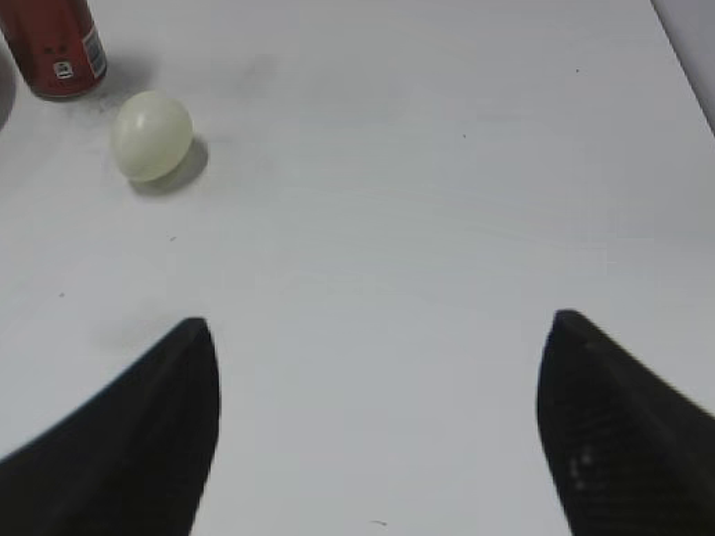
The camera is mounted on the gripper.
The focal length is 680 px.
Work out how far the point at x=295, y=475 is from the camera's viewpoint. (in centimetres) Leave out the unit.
34.1
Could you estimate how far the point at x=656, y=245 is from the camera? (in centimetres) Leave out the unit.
40.9
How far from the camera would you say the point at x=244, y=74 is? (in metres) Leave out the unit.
0.512
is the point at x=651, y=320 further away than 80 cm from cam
No
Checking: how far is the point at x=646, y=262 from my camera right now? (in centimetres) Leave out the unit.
40.3
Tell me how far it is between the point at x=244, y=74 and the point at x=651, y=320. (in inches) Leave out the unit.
13.2
